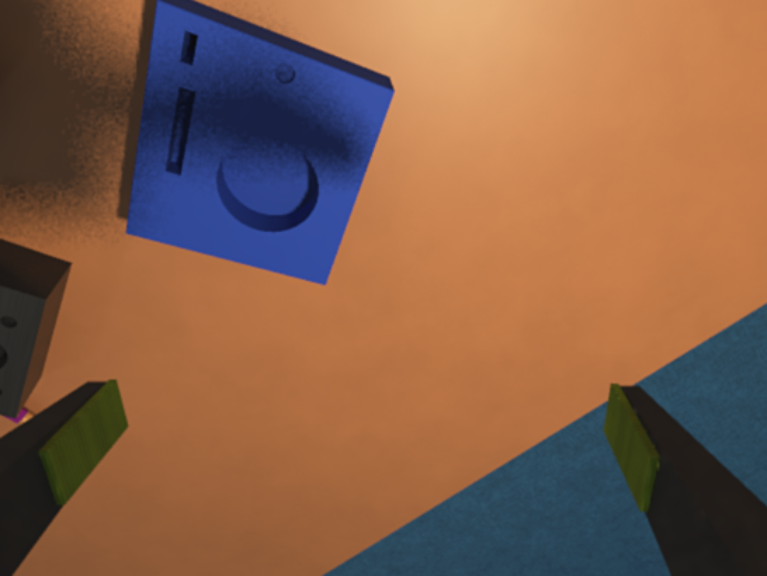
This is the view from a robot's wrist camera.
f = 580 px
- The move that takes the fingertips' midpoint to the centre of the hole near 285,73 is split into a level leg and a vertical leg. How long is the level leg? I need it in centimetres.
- 3.7 centimeters
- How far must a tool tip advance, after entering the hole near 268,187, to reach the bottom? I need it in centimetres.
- 2.0 centimeters
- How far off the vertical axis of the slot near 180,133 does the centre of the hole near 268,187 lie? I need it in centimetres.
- 4.5 centimeters
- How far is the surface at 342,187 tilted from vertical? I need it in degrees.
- 90 deg
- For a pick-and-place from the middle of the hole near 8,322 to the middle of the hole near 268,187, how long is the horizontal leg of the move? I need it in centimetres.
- 15.1 centimeters
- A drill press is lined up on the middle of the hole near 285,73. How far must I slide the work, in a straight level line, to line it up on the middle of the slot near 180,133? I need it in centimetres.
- 5.6 centimeters
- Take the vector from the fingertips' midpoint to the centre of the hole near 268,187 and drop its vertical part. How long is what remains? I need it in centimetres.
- 4.5 centimeters
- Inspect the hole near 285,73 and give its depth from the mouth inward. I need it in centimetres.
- 0.3 centimeters
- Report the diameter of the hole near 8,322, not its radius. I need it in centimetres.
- 0.8 centimeters
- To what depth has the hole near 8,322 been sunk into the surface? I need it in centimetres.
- 0.4 centimeters
